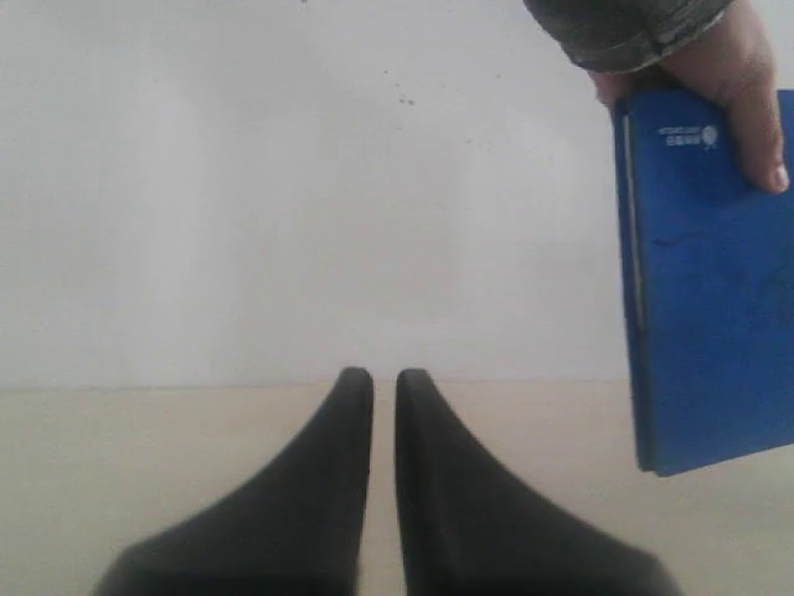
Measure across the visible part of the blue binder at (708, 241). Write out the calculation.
True size ≈ 21.0 cm
Edges: (700, 99), (721, 461)
Size in pixels = √((721 − 700)² + (461 − 99)²) = 363 px
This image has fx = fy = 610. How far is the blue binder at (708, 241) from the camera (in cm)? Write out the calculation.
Distance from the camera = focal length × true size ÷ size in pixels = 610 × 21.0 ÷ 363 = 35.3 cm
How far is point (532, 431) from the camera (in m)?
0.621
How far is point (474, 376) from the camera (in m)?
0.731
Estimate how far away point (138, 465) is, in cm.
56.1
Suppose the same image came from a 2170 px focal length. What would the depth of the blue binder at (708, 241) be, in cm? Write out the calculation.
Distance from the camera = focal length × true size ÷ size in pixels = 2170 × 21.0 ÷ 363 = 125.5 cm
